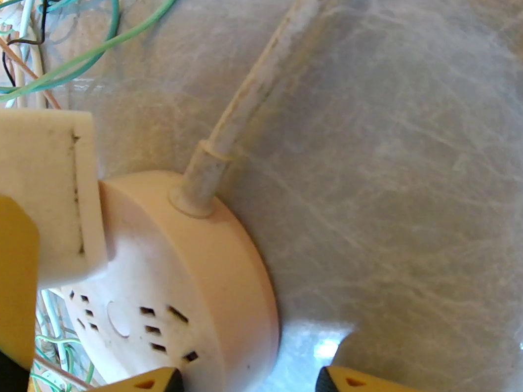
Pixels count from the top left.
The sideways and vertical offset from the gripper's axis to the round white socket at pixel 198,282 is 1.3 cm left and 3.1 cm up.
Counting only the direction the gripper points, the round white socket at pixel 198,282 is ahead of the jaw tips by 0.6 cm.
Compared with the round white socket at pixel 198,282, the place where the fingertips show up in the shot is lower.
